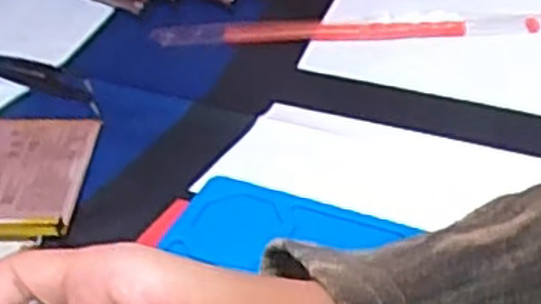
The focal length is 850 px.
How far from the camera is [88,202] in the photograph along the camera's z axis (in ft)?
1.230

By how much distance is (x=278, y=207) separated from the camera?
0.362 m

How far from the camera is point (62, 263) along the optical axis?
0.799 feet

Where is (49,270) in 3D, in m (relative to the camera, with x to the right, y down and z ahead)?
(-0.064, 0.034, 0.246)

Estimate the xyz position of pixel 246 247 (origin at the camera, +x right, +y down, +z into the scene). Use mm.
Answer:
(-10, 39, 346)

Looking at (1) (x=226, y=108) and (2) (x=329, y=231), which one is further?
(1) (x=226, y=108)

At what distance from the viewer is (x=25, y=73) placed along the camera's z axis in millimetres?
451

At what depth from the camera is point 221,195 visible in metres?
0.367

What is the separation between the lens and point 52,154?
1.291 feet

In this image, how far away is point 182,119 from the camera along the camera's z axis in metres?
0.411

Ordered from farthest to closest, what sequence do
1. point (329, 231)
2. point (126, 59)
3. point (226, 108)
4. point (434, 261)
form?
point (126, 59) → point (226, 108) → point (329, 231) → point (434, 261)

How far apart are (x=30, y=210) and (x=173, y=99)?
3.87 inches

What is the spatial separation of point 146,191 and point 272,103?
7.9 cm

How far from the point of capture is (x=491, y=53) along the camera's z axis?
0.473 meters

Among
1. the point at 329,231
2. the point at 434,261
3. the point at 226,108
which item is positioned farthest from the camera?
the point at 226,108

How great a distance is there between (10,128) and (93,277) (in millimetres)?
197

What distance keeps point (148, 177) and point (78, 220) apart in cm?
3.9

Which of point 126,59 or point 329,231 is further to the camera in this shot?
point 126,59

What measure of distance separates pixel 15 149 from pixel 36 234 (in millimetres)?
61

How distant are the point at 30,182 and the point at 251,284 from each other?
178 mm

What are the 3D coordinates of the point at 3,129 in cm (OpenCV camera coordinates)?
(-12.8, -1.1, 41.1)

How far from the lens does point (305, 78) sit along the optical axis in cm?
44.0

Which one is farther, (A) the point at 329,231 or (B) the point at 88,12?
(B) the point at 88,12
